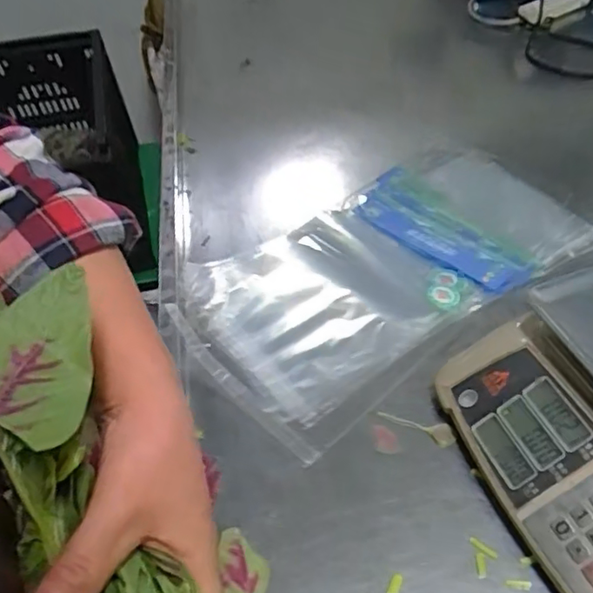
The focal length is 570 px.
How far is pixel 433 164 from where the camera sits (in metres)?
0.940

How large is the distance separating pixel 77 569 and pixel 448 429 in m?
0.411

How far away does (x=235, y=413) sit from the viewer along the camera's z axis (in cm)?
59.1

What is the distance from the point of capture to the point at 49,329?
0.263 meters

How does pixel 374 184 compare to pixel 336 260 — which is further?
pixel 374 184

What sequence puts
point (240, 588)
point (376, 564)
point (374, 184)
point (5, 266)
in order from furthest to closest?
1. point (374, 184)
2. point (376, 564)
3. point (5, 266)
4. point (240, 588)

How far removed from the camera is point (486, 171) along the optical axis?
0.877 meters

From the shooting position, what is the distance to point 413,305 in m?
0.678

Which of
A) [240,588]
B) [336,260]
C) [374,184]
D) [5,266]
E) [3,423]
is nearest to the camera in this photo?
[3,423]

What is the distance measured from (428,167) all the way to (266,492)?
596 mm

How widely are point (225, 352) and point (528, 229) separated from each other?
1.465ft

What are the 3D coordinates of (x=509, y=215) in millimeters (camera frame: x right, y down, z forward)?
(303, -113, 792)

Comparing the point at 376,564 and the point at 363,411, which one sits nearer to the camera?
the point at 376,564

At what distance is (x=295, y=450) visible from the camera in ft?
1.839

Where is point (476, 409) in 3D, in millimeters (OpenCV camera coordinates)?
(179, 112, 538)

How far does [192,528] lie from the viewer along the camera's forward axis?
0.900ft

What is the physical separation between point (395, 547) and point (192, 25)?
116.3cm

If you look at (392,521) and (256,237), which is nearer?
(392,521)

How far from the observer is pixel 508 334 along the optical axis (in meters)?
0.571

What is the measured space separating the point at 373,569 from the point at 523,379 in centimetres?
22.6

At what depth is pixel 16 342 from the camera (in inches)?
10.07

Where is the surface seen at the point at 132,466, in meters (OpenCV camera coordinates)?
(-0.072, 0.077, 0.262)

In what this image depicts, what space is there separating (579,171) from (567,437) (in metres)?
0.620
